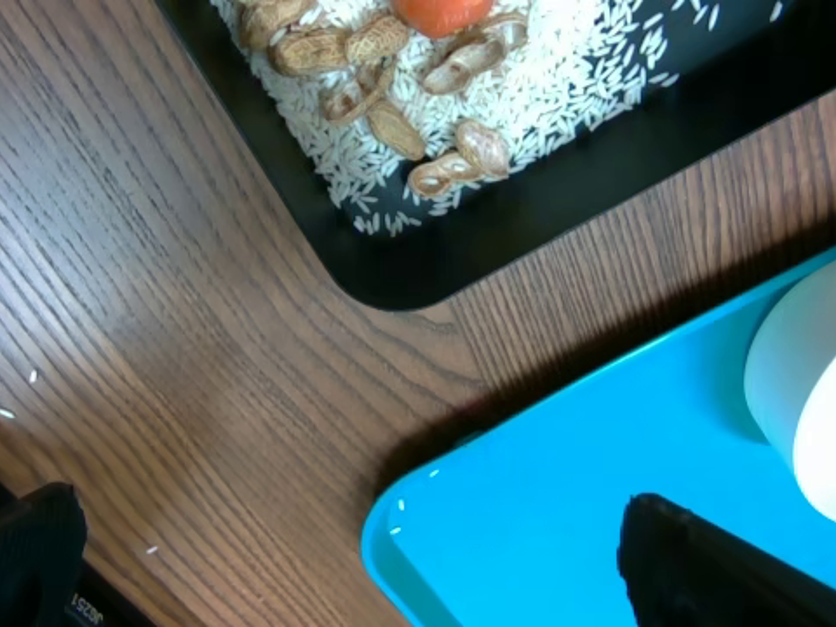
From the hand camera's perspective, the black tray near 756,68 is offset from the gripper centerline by 0.064 meters up.
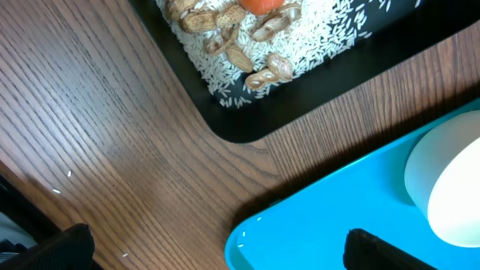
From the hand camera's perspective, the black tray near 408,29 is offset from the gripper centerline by 0.065 meters up.
